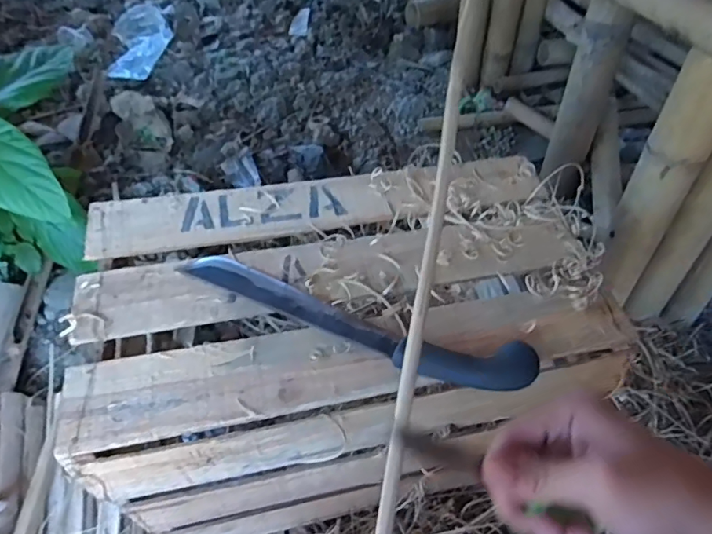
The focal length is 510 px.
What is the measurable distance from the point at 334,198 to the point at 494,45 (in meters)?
1.030

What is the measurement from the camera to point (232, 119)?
1461 mm

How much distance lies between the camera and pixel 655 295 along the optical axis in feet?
2.870

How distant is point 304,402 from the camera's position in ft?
1.579

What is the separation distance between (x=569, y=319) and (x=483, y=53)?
3.890 ft

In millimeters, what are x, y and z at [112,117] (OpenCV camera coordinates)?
(-621, -371, 1417)

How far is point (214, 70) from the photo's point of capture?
158.9cm

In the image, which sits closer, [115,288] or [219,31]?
[115,288]

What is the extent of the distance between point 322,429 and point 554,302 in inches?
11.32

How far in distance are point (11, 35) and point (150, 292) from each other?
1489 mm

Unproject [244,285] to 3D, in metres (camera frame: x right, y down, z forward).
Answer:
(-0.121, 0.025, 0.574)

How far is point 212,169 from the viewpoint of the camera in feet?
4.318

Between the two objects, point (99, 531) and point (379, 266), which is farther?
point (99, 531)

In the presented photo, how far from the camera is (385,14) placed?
1.852m

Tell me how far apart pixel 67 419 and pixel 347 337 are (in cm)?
27.0

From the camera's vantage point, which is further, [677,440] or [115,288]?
[677,440]

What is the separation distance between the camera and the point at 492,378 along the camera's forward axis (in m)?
0.475

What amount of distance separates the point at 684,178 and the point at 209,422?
2.259ft

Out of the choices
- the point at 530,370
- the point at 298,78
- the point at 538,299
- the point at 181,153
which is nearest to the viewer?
the point at 530,370

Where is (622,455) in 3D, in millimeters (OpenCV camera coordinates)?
(123, 87, 216)

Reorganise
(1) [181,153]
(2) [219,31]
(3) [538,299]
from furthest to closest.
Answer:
(2) [219,31] > (1) [181,153] > (3) [538,299]

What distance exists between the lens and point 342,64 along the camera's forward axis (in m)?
1.648

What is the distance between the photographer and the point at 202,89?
1542 mm
